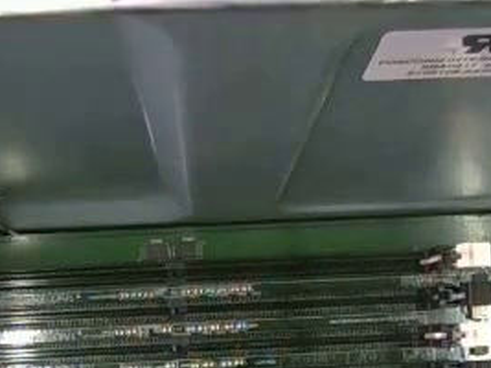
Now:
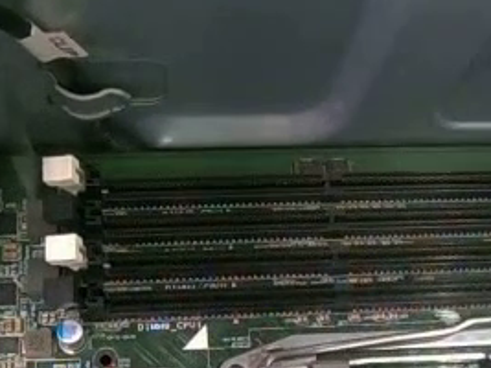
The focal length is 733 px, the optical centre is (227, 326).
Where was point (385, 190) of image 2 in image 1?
[231, 274]
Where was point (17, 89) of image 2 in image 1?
out of view
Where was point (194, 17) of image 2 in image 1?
out of view
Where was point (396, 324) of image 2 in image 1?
out of view
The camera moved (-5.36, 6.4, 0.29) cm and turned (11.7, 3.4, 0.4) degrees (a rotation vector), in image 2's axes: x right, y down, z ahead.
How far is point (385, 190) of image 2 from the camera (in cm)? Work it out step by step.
Match in image 1: (231, 274)
Lens distortion: small
Without the rotation = (231, 274) rotated by (-11.7, -3.4, -0.4) degrees = (187, 425)
Parallax in y = 425 - 190 = 235 px
Pixels from centre = 425 - 326 = 99 px
Depth = (focal length · move down - pixels from centre · move ahead) / parallax = (733 · 6.4 - 99 · 0.29) / 235 = (4691.2 - 28.71) / 235 = 4662.49 / 235 = 19.8 cm
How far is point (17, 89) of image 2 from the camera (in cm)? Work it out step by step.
Match in image 1: out of view, so can't triangulate
Depth ≈ 16.8 cm
